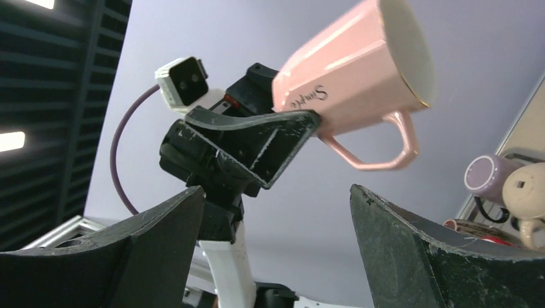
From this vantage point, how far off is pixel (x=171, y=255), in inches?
Approximately 4 in.
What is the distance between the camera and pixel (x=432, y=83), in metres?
Around 0.20 m.
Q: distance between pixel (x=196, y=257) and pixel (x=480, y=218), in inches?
I get 28 in.
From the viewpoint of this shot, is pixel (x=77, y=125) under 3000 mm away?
Yes.
